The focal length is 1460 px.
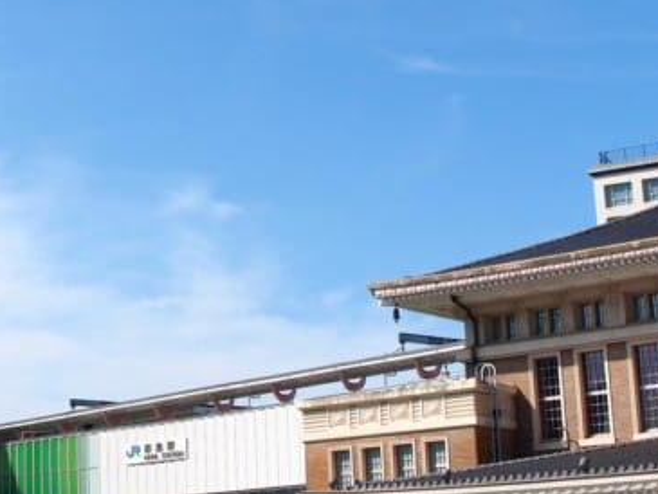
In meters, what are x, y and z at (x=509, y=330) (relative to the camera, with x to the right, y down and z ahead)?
(4.94, 2.30, 41.64)

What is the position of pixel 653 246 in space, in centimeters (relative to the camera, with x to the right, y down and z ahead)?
(811, -6, 3803)

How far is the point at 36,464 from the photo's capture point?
223ft

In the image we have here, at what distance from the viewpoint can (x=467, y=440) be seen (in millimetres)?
39801

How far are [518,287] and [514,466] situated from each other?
19.7 feet

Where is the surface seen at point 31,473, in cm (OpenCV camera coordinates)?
(-1401, 1063, 6835)

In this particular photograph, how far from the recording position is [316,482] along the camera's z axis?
42807 millimetres

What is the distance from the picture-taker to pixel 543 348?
40.7 metres

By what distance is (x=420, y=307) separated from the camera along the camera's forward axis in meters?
42.8

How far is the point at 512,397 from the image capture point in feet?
134

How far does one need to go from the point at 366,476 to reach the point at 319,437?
1.91m

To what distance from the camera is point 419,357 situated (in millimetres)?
59098

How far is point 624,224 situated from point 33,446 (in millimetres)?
35702

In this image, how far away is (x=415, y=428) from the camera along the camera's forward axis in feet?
135

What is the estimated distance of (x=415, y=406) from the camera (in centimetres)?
4120
